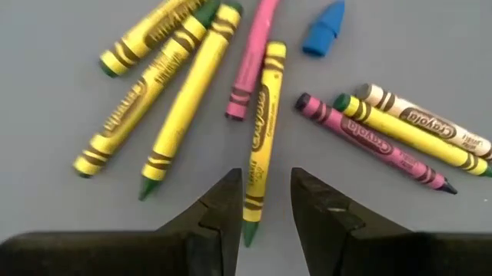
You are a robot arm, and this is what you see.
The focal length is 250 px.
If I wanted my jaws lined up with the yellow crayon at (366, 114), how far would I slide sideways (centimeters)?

right: 4.2 cm

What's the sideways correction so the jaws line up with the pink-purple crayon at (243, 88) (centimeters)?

left: 1.1 cm

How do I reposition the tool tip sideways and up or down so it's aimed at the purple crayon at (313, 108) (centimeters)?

right: 1.8 cm, up: 2.9 cm

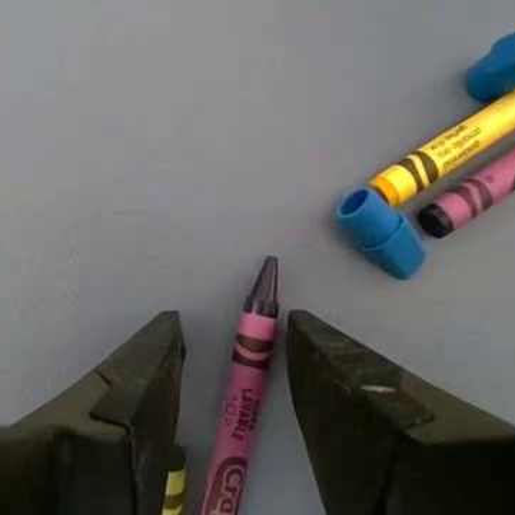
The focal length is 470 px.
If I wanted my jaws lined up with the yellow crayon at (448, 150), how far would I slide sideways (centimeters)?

right: 4.9 cm

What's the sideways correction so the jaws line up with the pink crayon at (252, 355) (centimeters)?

right: 0.3 cm

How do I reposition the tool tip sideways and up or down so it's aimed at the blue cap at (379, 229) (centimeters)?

right: 3.1 cm, up: 2.5 cm

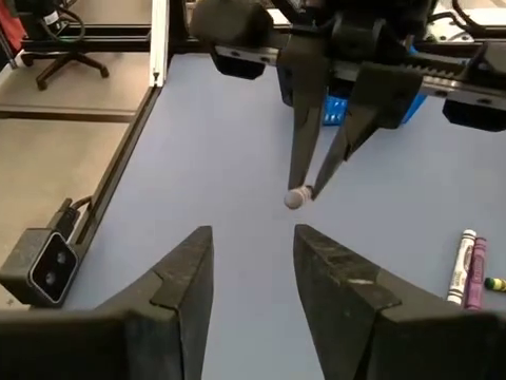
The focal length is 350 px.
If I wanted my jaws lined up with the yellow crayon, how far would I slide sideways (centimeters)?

right: 20.6 cm

